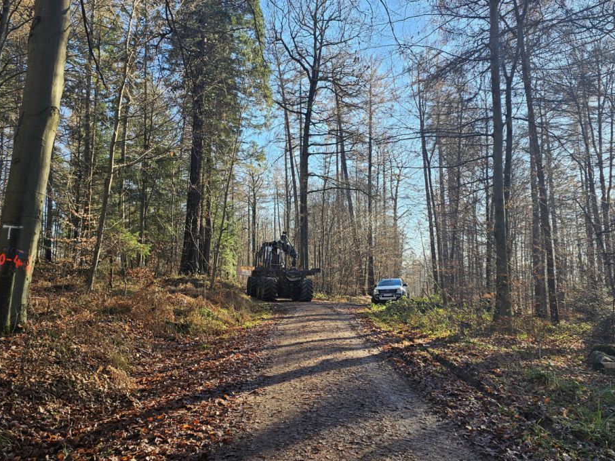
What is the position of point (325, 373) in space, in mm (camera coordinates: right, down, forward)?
(304, 2385, 5819)

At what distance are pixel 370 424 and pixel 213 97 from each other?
47.9 feet

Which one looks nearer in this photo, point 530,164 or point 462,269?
point 462,269

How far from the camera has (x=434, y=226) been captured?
2065cm

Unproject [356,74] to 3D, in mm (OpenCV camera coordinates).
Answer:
(2765, -8703, 19543)

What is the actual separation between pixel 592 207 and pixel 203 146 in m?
17.4

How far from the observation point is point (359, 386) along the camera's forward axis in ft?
17.2

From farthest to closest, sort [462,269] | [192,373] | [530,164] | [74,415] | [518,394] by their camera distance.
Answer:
1. [530,164]
2. [462,269]
3. [192,373]
4. [518,394]
5. [74,415]

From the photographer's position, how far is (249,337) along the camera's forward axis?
28.8 ft

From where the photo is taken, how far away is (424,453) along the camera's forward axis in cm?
339

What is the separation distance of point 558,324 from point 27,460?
12.9 m

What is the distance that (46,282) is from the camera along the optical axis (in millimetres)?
9689

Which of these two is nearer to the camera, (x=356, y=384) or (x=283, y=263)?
(x=356, y=384)

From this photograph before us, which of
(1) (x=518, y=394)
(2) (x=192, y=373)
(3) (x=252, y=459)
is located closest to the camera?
(3) (x=252, y=459)

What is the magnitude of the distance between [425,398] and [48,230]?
10.6m

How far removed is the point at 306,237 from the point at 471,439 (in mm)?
18507

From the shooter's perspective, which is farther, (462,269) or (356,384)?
(462,269)

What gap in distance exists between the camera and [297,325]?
10221mm

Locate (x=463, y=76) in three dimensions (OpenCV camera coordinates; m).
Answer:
(3.88, -3.84, 8.68)

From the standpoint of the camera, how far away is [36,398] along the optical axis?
13.4 ft

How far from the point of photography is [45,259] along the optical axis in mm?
14761

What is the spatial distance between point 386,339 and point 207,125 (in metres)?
12.4

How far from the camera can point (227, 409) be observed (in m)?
4.43
